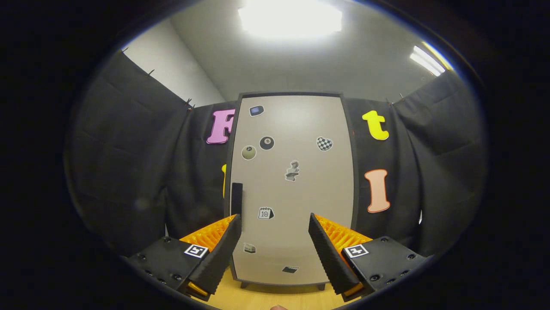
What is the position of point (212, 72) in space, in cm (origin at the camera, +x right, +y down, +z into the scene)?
(-117.7, -179.6, 180.8)

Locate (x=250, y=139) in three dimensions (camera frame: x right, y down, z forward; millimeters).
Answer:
(-83, -71, 397)

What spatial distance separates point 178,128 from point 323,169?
138.4 cm

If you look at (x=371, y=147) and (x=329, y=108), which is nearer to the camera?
(x=329, y=108)

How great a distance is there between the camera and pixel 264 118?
412 mm

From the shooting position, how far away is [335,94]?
41.9cm

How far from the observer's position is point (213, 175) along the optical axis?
2.984 ft

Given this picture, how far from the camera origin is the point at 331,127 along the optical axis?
387mm

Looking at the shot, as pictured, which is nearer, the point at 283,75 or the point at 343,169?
the point at 343,169

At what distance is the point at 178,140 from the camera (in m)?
1.05

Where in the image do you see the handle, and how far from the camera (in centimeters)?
(236, 198), 34.9 centimeters

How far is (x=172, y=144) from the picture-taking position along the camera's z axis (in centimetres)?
101.0

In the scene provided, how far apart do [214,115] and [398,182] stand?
1.52 metres

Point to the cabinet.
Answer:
(292,189)

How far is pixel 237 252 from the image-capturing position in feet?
1.05

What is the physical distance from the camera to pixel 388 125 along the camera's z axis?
80.6 cm

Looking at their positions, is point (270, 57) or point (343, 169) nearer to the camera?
point (343, 169)

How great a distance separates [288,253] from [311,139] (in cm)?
37.5

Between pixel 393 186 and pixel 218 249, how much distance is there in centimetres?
106.1
